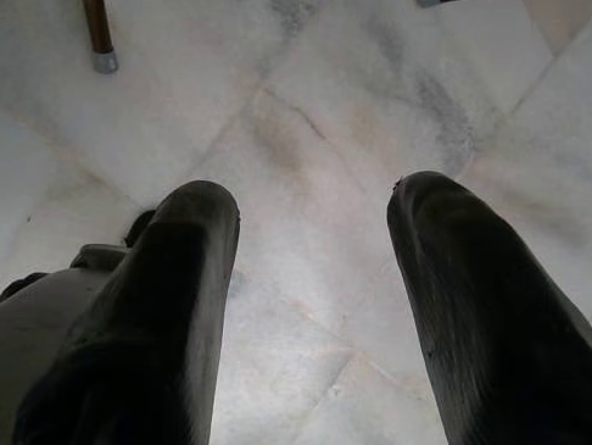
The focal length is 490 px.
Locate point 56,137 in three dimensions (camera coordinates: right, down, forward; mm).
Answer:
(-287, -102, 592)

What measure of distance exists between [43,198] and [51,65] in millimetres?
158

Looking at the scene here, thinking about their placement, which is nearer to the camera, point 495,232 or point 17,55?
point 495,232

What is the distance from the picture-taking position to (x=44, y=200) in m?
0.59

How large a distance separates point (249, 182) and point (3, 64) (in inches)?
12.46

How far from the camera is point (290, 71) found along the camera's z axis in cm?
63.9

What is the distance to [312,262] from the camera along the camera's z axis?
2.186ft

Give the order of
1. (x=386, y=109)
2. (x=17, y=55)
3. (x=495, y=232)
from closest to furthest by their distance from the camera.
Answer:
(x=495, y=232) → (x=17, y=55) → (x=386, y=109)

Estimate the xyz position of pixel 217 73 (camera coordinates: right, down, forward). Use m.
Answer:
(-0.099, -0.186, 0.623)

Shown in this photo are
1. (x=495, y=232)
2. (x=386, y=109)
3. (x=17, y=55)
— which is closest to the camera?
(x=495, y=232)

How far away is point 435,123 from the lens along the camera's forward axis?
0.69 meters

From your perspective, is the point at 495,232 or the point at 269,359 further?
the point at 269,359

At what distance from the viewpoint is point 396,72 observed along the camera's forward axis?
668 mm

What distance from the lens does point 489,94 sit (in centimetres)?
70.2

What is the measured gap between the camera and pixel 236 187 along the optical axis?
2.092ft

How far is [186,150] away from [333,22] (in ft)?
0.83

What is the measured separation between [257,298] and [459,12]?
47.8 cm

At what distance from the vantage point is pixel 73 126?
23.40 inches

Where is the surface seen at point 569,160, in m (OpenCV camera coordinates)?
(0.412, -0.093, 0.744)

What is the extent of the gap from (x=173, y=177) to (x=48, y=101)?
169 millimetres

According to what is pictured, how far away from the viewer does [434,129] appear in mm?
687

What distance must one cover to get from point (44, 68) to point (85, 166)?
0.12 metres
